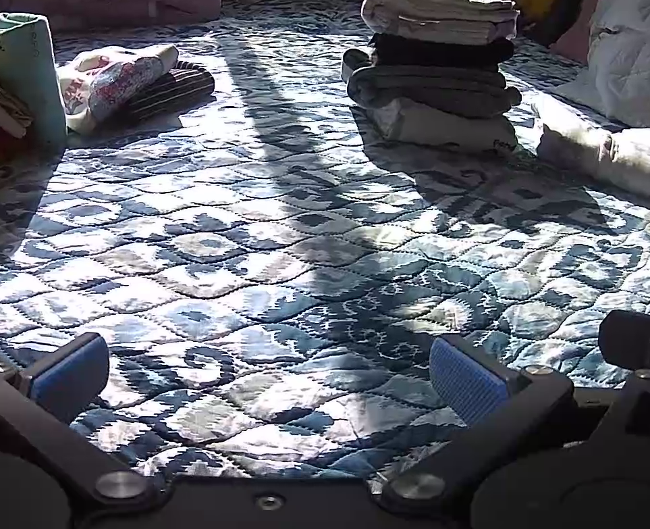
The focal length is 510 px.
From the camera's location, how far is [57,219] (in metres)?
0.468

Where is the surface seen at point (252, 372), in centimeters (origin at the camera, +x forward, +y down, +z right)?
(36.1, 7.9, -5.2)

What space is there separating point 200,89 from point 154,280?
0.459 meters

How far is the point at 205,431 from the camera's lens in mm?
316

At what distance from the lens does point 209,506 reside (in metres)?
0.057

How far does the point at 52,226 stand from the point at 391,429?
1.239 ft

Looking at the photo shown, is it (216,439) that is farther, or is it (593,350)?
(593,350)

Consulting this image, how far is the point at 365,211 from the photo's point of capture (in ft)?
1.794

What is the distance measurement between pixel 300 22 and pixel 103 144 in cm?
97.9

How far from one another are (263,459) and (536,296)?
0.294 metres

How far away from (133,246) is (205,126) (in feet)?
0.975

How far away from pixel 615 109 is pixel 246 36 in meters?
0.916

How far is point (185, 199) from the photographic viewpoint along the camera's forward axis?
0.527 m

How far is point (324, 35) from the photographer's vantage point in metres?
1.277

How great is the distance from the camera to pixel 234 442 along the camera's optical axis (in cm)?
31.4

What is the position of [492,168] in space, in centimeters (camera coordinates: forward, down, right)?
(66.6, -12.9, 23.5)

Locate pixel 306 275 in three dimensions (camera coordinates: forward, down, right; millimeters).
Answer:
(451, 10, -17)

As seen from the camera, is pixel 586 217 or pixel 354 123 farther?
pixel 354 123

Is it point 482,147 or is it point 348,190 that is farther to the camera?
point 482,147

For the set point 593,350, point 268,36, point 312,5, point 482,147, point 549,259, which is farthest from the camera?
point 312,5

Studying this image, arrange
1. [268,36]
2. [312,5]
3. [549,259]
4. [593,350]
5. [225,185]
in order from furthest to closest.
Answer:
1. [312,5]
2. [268,36]
3. [225,185]
4. [549,259]
5. [593,350]

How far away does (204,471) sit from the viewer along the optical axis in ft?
0.968

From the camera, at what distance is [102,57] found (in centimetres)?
68.8
